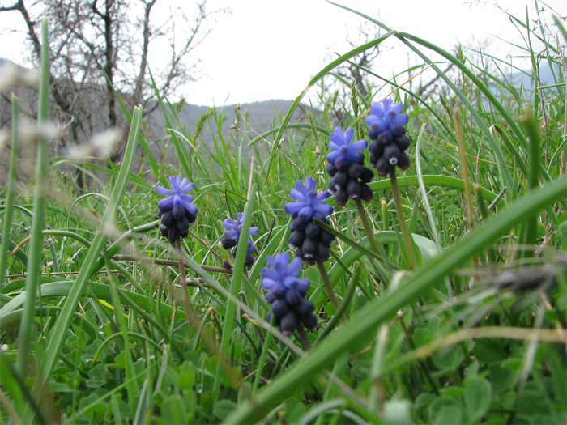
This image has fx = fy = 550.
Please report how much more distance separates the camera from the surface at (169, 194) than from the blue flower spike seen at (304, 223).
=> ~35 millimetres
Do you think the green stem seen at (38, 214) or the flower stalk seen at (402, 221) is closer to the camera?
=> The green stem
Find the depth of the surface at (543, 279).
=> ~118 millimetres
